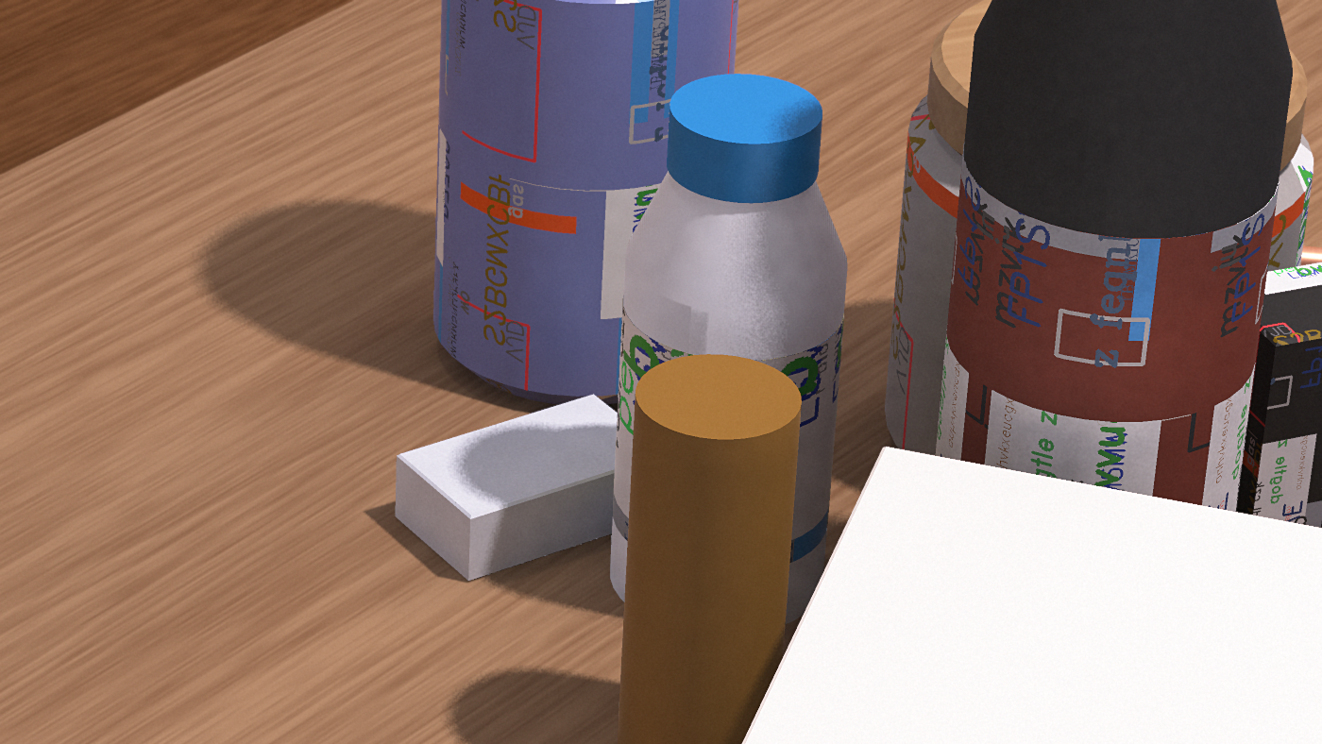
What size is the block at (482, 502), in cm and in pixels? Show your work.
True span: about 4.5 cm
Edges: (406, 526), (614, 461)
Span in pixels = sqrt((614 - 406)^2 + (526 - 461)^2) = 218 px
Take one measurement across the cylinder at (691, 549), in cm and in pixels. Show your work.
True span: about 3.1 cm
Edges: (627, 546), (789, 555)
Span in pixels = sqrt((789 - 627)^2 + (555 - 546)^2) = 162 px
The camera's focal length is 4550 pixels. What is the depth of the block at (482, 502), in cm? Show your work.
Distance = focal length * true span / span in pixels = 4550 * 4.5 / 218 = 93.9 cm
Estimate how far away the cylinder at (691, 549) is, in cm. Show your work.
Distance = focal length * true span / span in pixels = 4550 * 3.1 / 162 = 87.1 cm
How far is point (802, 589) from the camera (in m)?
0.93
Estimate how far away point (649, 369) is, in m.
0.90
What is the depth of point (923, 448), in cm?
97.1
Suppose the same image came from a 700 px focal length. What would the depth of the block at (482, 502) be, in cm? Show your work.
Distance = focal length * true span / span in pixels = 700 * 4.5 / 218 = 14.4 cm
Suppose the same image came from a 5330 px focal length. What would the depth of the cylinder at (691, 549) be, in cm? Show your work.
Distance = focal length * true span / span in pixels = 5330 * 3.1 / 162 = 102.0 cm
